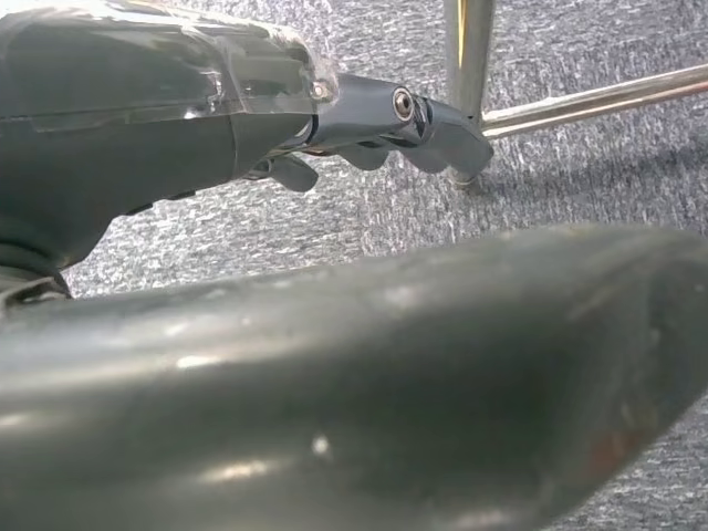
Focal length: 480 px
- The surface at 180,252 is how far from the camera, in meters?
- 0.635 m.
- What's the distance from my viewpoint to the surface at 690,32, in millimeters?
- 552 mm.
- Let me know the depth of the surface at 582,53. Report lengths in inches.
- 22.5 in.
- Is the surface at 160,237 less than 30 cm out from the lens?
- No.
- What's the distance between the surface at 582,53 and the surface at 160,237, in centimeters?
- 58.5 cm.
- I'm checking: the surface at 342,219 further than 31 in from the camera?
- No.
